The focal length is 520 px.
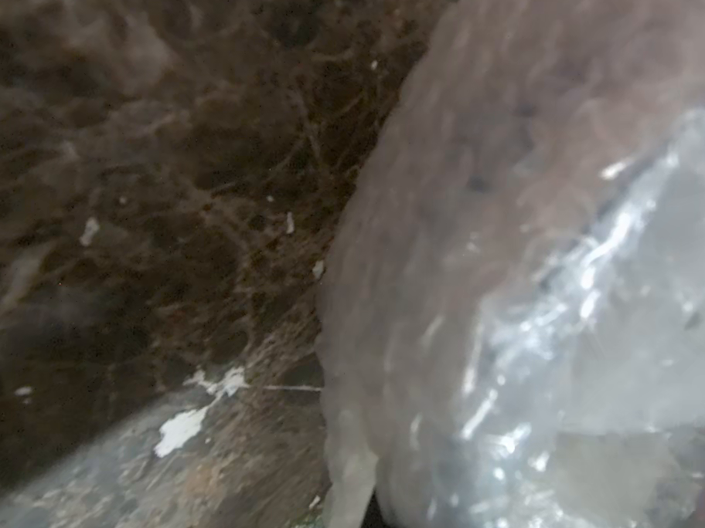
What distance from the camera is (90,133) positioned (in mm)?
85

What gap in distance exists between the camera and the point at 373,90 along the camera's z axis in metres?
0.114

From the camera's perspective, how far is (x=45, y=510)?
0.104 m

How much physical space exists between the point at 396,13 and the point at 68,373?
90 millimetres

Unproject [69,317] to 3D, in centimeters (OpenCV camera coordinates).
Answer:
(-4.5, 0.7, 9.4)

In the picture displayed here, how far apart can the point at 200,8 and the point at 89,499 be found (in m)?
0.085

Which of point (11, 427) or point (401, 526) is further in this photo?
point (11, 427)

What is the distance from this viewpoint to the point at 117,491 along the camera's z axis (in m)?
0.111

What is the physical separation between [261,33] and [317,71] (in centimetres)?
1.3

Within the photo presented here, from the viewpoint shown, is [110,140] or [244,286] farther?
[244,286]

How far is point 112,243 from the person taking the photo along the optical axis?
0.307ft

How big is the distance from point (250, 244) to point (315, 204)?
1.6 centimetres

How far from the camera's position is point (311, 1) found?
98 mm

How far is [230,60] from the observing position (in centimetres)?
9.3

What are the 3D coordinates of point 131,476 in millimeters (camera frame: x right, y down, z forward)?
(-41, 37, 111)

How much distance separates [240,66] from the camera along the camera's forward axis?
0.095 meters

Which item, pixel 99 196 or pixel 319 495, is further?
pixel 319 495

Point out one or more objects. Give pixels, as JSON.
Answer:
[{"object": "bubble wrap", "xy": [694, 126]}]
